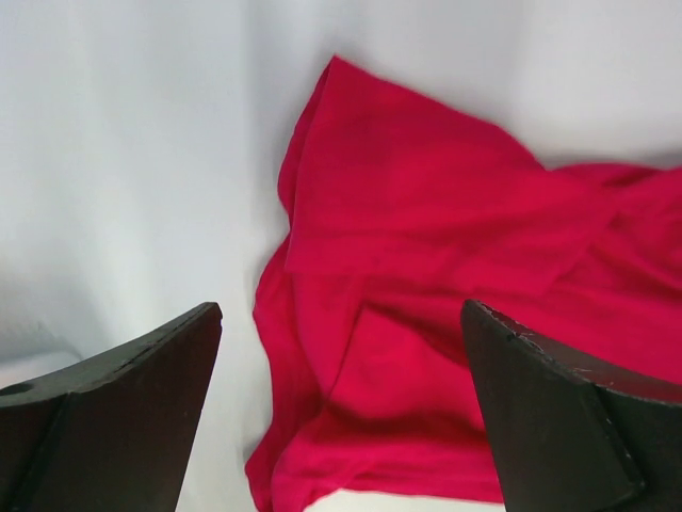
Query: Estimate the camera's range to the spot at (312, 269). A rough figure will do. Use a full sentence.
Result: Relative to the camera, the spot at (312, 269) sits at a depth of 0.25 metres.
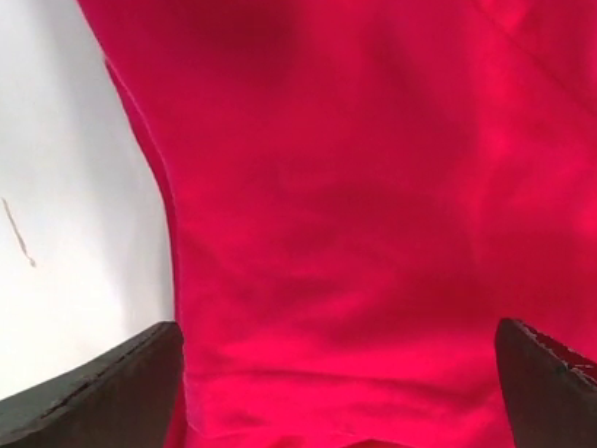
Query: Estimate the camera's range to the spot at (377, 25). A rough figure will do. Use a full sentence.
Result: Relative to the camera, the spot at (377, 25) sits at a depth of 0.12 metres.
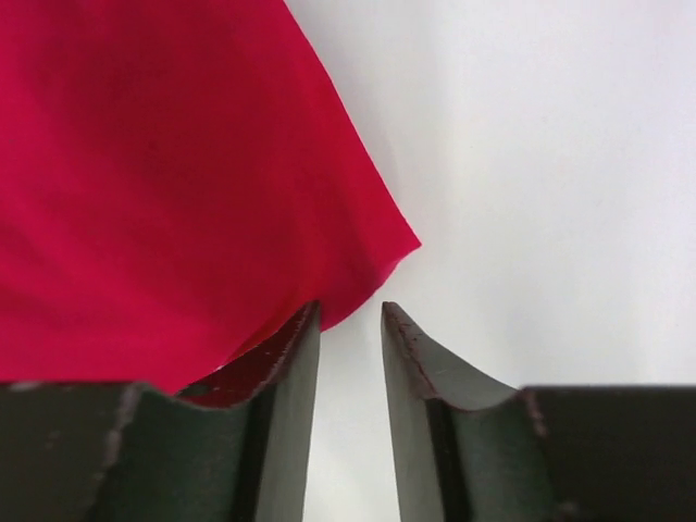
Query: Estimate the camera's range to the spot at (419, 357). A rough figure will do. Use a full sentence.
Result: Relative to the camera, the spot at (419, 357) sits at a depth of 0.09 metres.
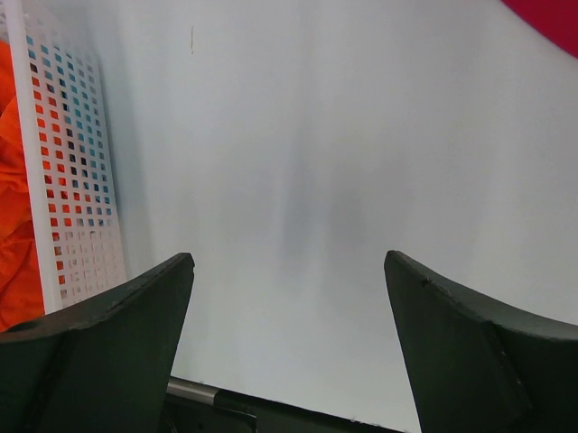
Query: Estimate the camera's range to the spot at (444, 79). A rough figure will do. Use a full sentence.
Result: Relative to the camera, the spot at (444, 79) sits at a depth of 0.25 metres.
